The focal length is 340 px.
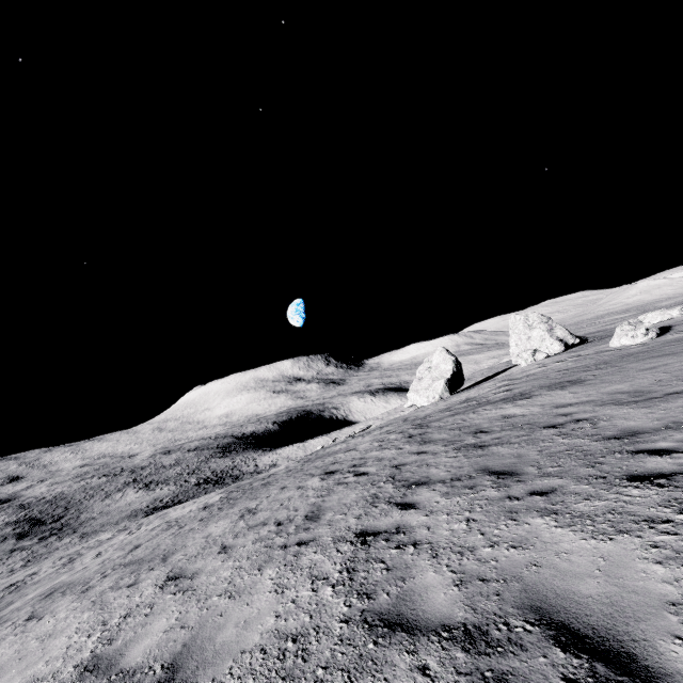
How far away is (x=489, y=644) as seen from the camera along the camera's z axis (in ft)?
9.57

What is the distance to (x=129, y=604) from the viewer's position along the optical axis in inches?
244

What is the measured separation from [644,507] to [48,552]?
56459 millimetres

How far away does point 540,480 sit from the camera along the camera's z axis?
567 cm

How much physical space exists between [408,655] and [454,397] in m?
28.6

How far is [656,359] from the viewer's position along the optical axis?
12461mm

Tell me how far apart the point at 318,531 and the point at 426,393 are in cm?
3172

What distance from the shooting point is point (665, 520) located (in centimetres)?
375

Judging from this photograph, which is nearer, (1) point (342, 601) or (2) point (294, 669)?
(2) point (294, 669)

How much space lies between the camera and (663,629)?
2586mm

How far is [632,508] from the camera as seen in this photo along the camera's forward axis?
4.14 meters

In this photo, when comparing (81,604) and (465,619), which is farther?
(81,604)

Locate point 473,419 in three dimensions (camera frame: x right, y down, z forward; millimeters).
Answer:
(4945, 2943, 12812)

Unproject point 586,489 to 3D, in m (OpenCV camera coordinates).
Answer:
(3.51, 2.12, 4.90)

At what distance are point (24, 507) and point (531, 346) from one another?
105 meters

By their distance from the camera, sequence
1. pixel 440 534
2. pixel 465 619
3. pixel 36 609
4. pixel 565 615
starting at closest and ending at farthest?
pixel 565 615
pixel 465 619
pixel 440 534
pixel 36 609

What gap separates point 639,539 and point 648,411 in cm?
527

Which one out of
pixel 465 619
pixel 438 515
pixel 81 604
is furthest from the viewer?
pixel 81 604

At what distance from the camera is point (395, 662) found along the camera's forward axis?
9.93 ft

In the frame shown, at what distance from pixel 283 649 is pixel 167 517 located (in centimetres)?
1990

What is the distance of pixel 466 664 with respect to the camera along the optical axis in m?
2.79

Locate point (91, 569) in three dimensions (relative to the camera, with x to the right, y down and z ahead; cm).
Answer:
(-799, 728, 1091)

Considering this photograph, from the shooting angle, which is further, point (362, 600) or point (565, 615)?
point (362, 600)
